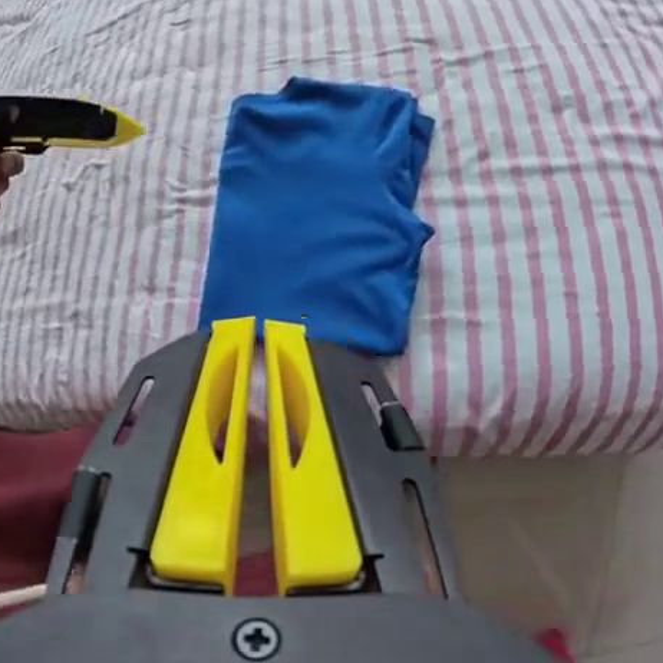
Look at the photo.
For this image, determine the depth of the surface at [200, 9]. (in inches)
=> 29.2
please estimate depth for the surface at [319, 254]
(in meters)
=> 0.560
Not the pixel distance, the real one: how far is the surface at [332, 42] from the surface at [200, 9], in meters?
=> 0.381
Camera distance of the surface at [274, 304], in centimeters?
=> 55.8
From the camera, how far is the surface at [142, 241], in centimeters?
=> 65.4
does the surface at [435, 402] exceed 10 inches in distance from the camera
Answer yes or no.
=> Yes
